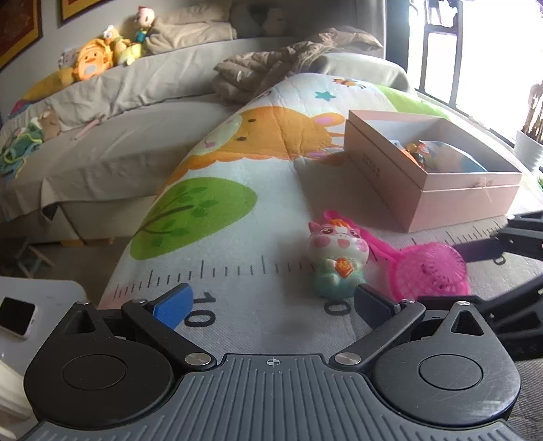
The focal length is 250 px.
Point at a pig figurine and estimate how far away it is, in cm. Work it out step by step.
Pixel: (336, 258)
Endpoints: (310, 261), (368, 258)
Size in the image = √((368 − 310)² + (261 − 258)²) = 58 px
Actual size ≈ 4.3 cm
Depth = focal length × actual size / size in the image = 250 × 4.3 / 58 = 18.5 cm
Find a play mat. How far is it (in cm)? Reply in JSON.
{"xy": [238, 210], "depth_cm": 26.5}
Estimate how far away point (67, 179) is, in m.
0.708
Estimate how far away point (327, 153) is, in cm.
37.2
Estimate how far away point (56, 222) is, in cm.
82.6
